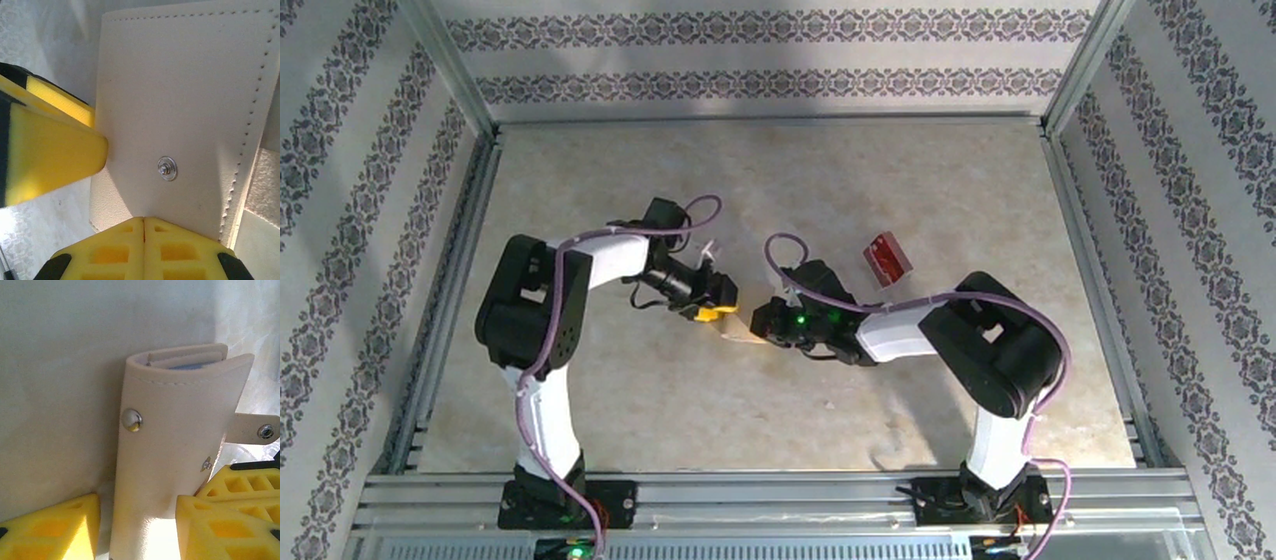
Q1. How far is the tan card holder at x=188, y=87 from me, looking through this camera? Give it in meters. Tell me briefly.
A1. 0.075 meters, roughly.

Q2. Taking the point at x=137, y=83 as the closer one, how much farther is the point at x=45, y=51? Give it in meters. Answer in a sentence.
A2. My estimate is 0.127 meters.

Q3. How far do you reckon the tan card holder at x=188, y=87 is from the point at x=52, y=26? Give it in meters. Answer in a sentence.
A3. It's about 0.175 meters.

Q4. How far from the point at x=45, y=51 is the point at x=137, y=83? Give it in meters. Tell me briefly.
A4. About 0.166 meters, straight-line.

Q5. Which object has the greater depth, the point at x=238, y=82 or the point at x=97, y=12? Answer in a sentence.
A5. The point at x=97, y=12 is further.

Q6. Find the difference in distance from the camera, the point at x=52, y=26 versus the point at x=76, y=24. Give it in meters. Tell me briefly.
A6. Just about 0.034 meters.

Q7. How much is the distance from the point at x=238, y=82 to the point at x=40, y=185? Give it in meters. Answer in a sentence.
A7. It's about 0.072 meters.

